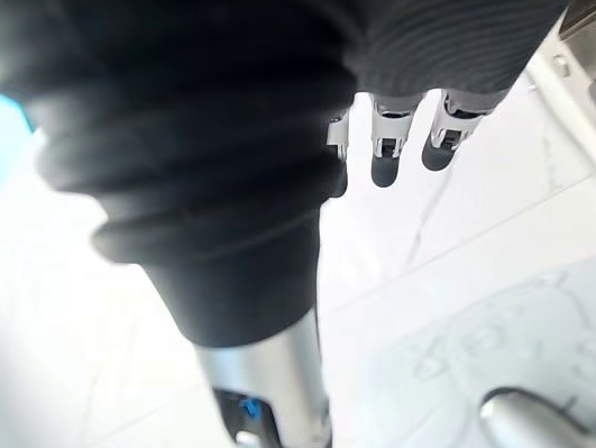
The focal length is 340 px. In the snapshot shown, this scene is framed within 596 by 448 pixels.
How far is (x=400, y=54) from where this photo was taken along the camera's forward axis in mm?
79

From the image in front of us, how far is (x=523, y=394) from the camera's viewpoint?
147mm

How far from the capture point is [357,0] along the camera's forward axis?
0.052 meters

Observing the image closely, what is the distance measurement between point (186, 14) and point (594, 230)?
611mm

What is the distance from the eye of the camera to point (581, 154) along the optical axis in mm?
454

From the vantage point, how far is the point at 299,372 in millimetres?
65

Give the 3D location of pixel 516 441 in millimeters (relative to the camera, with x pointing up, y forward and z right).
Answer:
(-91, 132, 91)

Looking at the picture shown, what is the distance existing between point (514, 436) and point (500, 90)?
0.447 ft

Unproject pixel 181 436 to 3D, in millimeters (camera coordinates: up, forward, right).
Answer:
(-437, 686, -240)

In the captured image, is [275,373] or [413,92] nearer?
[275,373]

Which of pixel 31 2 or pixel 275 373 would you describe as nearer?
pixel 31 2

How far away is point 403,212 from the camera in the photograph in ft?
1.970

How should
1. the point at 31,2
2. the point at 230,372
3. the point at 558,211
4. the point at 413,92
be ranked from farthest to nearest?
1. the point at 558,211
2. the point at 413,92
3. the point at 230,372
4. the point at 31,2

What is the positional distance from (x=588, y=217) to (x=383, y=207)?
298 mm

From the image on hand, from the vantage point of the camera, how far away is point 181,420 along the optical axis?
689 mm

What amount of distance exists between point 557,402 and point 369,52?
0.547 ft

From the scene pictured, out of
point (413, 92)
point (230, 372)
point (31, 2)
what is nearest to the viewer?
point (31, 2)

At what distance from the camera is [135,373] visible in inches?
28.95

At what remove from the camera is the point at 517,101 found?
49.2 centimetres

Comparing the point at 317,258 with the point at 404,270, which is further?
the point at 404,270

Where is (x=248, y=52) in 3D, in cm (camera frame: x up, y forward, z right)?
(2.2, 4.6, -0.6)

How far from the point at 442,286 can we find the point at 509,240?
0.129m
